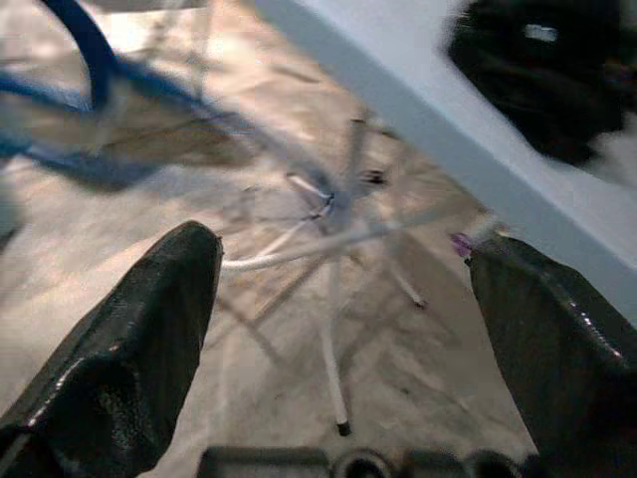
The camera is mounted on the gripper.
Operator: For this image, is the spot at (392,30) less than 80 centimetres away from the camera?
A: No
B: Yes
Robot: B: Yes
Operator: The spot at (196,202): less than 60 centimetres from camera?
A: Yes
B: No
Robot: B: No
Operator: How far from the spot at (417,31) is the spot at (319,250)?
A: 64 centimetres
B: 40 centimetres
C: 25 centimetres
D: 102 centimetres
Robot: B: 40 centimetres
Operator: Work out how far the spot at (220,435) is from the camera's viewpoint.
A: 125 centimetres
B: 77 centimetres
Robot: B: 77 centimetres
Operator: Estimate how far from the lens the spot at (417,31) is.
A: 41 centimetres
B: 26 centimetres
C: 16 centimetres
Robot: A: 41 centimetres
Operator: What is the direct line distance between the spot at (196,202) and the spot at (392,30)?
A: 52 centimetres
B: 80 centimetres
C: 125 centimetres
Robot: B: 80 centimetres
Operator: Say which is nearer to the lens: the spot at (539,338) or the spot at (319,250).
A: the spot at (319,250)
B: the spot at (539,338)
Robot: B: the spot at (539,338)
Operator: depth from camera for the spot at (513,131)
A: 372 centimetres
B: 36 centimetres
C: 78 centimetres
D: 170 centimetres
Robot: B: 36 centimetres
